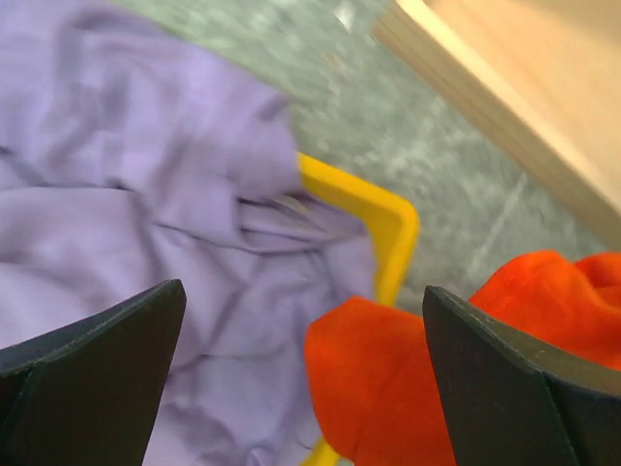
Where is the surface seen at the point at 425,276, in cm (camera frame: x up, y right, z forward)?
(-3.6, 9.7, 35.8)

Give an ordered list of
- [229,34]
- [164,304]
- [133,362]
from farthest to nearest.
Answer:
[229,34], [164,304], [133,362]

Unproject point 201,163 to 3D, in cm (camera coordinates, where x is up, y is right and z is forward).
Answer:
(4.1, -6.4, 25.6)

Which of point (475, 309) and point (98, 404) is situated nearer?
point (98, 404)

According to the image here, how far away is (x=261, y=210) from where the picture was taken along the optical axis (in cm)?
29.0

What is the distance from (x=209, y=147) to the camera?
25.1 cm

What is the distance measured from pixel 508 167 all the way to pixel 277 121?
0.229 m

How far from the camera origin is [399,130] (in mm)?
352

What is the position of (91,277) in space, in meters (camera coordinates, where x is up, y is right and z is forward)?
(-0.024, -0.118, 0.231)

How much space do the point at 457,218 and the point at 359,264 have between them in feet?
0.437

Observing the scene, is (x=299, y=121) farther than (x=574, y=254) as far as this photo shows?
No

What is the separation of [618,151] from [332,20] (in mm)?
302

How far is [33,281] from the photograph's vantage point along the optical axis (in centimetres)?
21.3

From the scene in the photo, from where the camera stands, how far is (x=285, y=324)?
0.326 meters

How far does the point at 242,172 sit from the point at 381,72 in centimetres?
16.0

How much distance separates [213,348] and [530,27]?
1.263 feet

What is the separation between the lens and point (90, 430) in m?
0.091

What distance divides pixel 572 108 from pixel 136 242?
15.45 inches

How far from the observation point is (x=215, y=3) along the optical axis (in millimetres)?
315

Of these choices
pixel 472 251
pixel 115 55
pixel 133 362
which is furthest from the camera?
pixel 472 251

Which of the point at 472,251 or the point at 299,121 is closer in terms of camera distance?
the point at 299,121

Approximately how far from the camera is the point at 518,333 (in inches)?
3.87

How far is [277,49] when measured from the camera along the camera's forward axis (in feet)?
1.072
